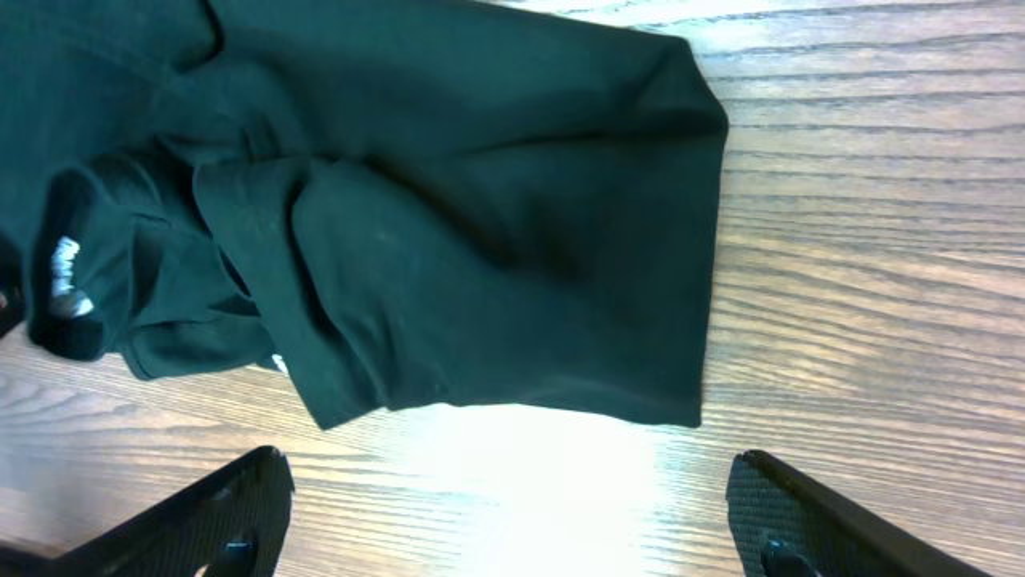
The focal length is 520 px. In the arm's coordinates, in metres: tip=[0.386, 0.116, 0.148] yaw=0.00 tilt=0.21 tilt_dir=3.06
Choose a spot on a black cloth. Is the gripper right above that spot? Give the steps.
Black cloth: pixel (381, 189)
Where the gripper would land: (579, 238)
Offset right in the image ≈ -0.079 m
Offset up in the image ≈ 0.021 m
Image right, in the arm's axes = (cos(yaw), sin(yaw)) = (cos(0.00), sin(0.00)) = (1.000, 0.000)
Image up, in the arm's axes = (-sin(yaw), cos(yaw)) = (0.000, 1.000)
Move = offset right · image right + offset up · image up = -0.079 · (1.000, 0.000) + 0.021 · (0.000, 1.000) = (-0.079, 0.021) m
Goal = tip + move = (0.386, 0.116) + (-0.079, 0.021) = (0.307, 0.137) m
Distance to move = √((-0.079)² + 0.021²) = 0.082 m
Lined up (within 0.02 m)? 0.082 ≥ 0.02, so no
